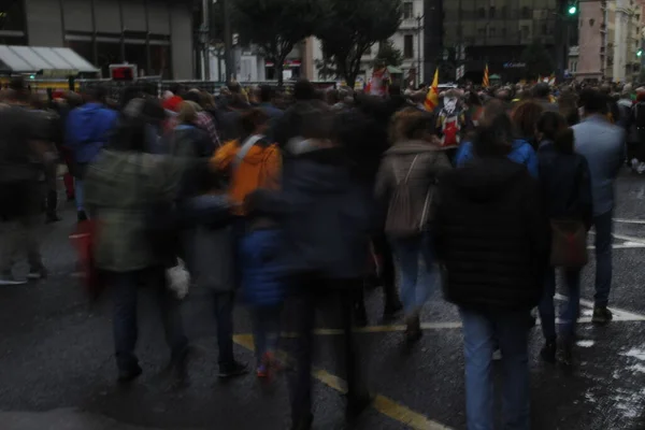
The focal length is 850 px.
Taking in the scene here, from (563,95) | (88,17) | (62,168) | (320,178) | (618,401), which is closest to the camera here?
(320,178)

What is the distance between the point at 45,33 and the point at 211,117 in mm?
26138

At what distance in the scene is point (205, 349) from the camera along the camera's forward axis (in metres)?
6.46

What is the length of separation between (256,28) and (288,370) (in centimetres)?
4296

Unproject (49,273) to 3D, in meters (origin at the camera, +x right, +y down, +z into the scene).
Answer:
(-2.96, 0.64, 9.19)

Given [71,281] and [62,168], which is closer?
[71,281]

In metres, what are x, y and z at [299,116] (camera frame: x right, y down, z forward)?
(-0.14, -0.60, 5.13)

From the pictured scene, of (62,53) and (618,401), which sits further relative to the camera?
(62,53)

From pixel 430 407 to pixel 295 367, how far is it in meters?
0.97

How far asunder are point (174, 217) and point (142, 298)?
10.0 ft

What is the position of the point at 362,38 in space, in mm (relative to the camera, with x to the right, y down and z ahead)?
(2454, -10765, 51500)

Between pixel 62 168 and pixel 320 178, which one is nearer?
pixel 320 178

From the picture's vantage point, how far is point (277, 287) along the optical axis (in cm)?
502

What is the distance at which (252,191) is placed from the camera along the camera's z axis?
5445 mm

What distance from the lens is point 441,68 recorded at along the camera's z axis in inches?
2318

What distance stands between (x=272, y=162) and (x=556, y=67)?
7861 cm

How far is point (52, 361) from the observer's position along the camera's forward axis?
6.21 metres

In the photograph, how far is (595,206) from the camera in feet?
21.6

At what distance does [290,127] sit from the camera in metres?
5.31

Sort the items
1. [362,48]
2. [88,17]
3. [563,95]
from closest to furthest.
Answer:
1. [563,95]
2. [88,17]
3. [362,48]

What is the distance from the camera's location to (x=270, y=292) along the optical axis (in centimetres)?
511

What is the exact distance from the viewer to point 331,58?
60.2m

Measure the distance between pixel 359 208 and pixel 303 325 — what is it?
72 cm
